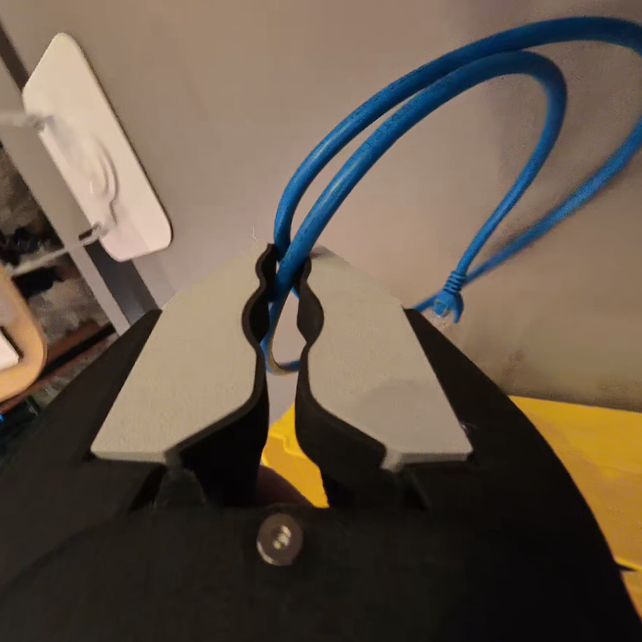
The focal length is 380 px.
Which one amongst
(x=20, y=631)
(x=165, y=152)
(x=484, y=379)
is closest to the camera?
(x=20, y=631)

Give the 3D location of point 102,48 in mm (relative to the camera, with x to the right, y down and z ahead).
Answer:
(-198, -247, 296)

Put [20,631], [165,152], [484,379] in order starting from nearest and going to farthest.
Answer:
[20,631] < [484,379] < [165,152]

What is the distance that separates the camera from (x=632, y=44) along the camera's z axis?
122mm

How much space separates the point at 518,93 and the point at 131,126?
12.88 inches

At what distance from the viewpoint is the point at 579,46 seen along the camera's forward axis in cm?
16.7

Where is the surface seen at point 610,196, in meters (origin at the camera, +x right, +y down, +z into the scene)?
(0.141, -0.063, 0.196)

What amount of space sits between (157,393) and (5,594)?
0.109 feet

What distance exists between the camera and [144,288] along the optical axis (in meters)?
0.495

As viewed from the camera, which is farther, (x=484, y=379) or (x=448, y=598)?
(x=484, y=379)

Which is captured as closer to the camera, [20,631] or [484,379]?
[20,631]

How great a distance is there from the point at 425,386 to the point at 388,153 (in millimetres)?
197

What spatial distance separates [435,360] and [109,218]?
1.532 feet

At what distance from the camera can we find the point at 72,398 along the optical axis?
7.0 centimetres

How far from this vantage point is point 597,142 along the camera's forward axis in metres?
0.186

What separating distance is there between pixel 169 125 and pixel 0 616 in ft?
1.160

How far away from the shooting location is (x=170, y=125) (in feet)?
1.012

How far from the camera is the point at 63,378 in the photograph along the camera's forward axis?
13.310 ft

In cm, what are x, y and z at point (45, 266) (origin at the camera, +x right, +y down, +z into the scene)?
(-178.5, -35.6, 224.1)

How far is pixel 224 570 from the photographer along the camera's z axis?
0.049 metres

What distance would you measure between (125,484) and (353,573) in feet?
0.117

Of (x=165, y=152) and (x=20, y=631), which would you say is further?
(x=165, y=152)

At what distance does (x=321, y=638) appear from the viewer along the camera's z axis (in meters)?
0.046
